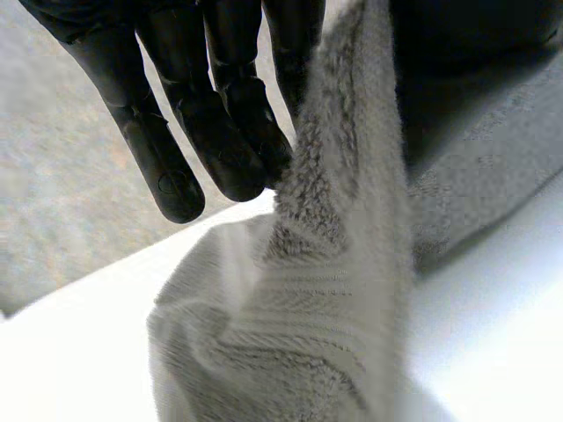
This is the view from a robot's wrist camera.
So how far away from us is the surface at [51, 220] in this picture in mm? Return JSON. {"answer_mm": 527}
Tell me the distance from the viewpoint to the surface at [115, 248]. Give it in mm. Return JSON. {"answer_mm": 563}
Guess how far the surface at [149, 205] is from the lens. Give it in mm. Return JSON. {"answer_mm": 569}
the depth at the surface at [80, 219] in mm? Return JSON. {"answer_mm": 540}
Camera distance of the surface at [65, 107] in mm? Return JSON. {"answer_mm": 511}
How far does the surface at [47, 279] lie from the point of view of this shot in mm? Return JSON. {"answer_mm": 538}
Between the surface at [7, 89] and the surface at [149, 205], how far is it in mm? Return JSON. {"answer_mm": 250}
